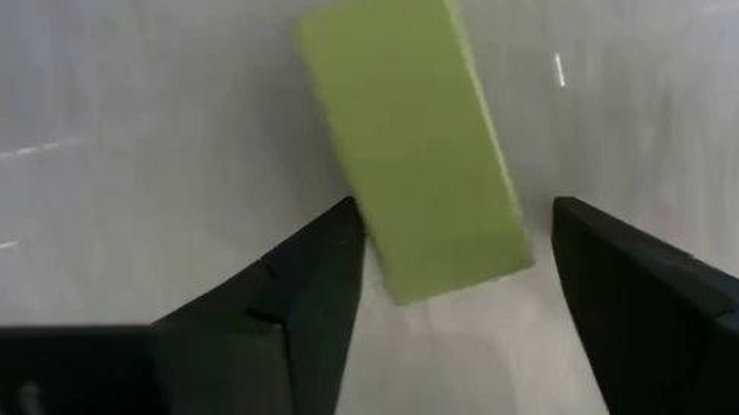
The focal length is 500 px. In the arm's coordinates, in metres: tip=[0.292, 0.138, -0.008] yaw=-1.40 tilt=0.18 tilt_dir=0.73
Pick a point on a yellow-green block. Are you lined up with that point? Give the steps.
Yellow-green block: pixel (413, 135)
Going straight down, the gripper lands at: (471, 223)
Offset right in the image ≈ -0.010 m
Offset up in the image ≈ 0.022 m
Image right, in the arm's axes = (cos(yaw), sin(yaw)) = (cos(-1.40), sin(-1.40)) = (0.170, -0.985)
Image up, in the arm's axes = (-sin(yaw), cos(yaw)) = (0.985, 0.170)
Move = offset right × image right + offset up × image up = -0.010 × (0.170, -0.985) + 0.022 × (0.985, 0.170) = (0.020, 0.014) m
Goal = tip + move = (0.292, 0.138) + (0.020, 0.014) = (0.312, 0.152) m
Length of the move = √(0.020² + 0.014²) = 0.024 m
Lined up (within 0.02 m)? 0.024 ≥ 0.02, so no
